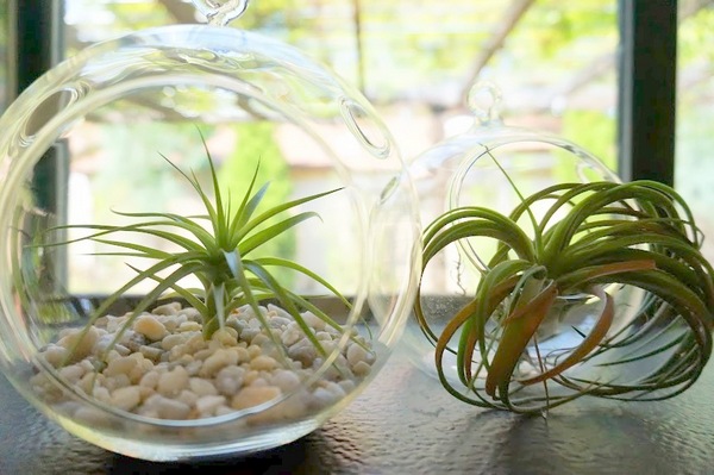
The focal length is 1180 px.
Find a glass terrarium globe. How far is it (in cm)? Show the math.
Location: (467, 257)
Edges: (478, 83), (526, 410)
Apparent size = sqrt((526 - 478)**2 + (410 - 83)**2) = 331 px
Real size ~ 11.7 cm
Distance from the camera = focal length * real size / apparent size = 1180 * 11.7 / 331 = 41.7 cm
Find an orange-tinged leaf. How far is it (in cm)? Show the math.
Location: (518, 338)
Edges: (486, 392), (551, 281)
Apparent size = sqrt((551 - 486)**2 + (392 - 281)**2) = 129 px
Real size ~ 3.7 cm
Distance from the camera = focal length * real size / apparent size = 1180 * 3.7 / 129 = 33.8 cm
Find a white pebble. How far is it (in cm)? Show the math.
Location: (255, 397)
Edges: (231, 402), (279, 389)
Apparent size = sqrt((279 - 231)**2 + (402 - 389)**2) = 50 px
Real size ~ 1.3 cm
Distance from the camera = focal length * real size / apparent size = 1180 * 1.3 / 50 = 30.7 cm
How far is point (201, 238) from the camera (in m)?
0.346
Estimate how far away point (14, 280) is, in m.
0.350
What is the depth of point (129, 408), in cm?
30.9
